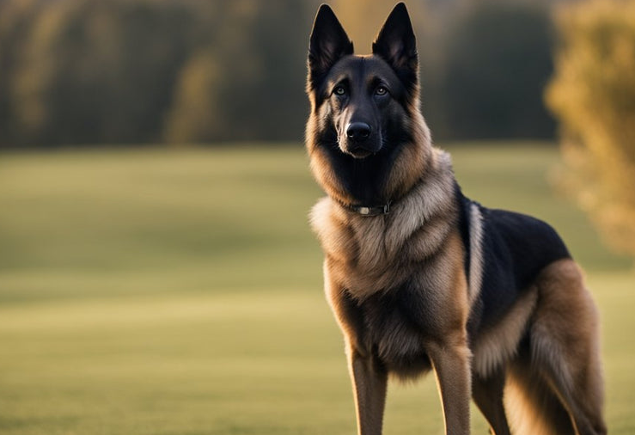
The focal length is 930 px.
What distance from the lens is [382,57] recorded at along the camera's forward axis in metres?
4.49

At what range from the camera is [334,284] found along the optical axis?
14.2 ft

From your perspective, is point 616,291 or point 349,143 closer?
point 349,143

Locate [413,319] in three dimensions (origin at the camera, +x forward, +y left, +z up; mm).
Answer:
(4152, -430, -455)

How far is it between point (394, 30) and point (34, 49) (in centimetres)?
4556

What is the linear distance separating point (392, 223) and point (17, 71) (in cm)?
4614

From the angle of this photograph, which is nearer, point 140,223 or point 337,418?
point 337,418

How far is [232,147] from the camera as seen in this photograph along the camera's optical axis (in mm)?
44665

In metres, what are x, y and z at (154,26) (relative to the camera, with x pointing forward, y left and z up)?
(47.85, 8.36, 9.79)

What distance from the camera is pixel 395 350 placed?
4.21 meters

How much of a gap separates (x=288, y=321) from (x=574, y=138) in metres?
11.2

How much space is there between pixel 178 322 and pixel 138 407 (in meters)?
5.86

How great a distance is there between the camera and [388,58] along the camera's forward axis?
4.49 metres

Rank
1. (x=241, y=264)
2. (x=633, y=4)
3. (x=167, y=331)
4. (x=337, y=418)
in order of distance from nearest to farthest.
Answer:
(x=337, y=418)
(x=167, y=331)
(x=633, y=4)
(x=241, y=264)

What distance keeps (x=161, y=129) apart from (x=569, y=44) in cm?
2870

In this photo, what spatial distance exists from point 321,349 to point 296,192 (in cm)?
1938

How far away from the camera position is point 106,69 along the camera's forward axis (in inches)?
1837

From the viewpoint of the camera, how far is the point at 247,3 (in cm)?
4803

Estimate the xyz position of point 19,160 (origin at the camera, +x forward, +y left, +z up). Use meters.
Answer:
(35.67, 11.34, 2.17)

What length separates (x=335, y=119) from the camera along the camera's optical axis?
171 inches

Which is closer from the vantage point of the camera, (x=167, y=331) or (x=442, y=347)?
(x=442, y=347)

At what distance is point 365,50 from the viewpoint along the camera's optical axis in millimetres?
34341

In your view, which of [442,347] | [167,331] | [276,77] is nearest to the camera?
[442,347]
